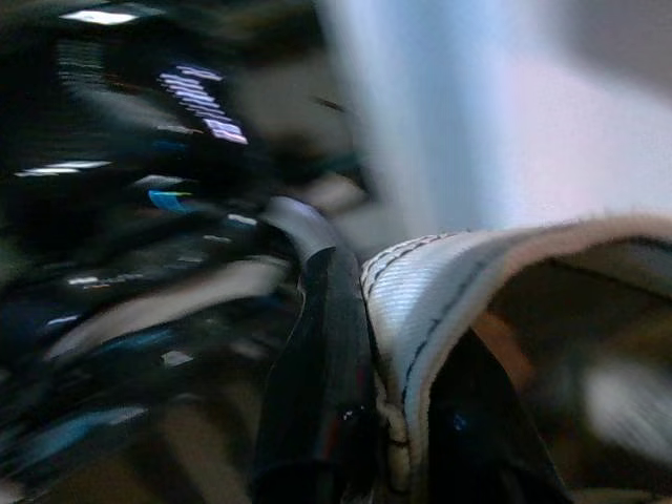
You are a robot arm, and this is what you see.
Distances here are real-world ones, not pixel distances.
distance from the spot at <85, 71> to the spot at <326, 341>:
0.558 m
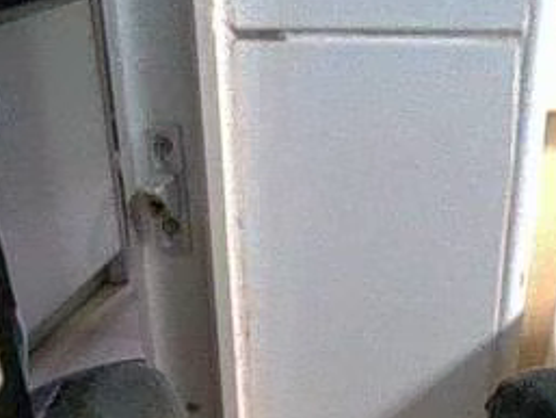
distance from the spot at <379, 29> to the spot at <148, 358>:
0.197 m
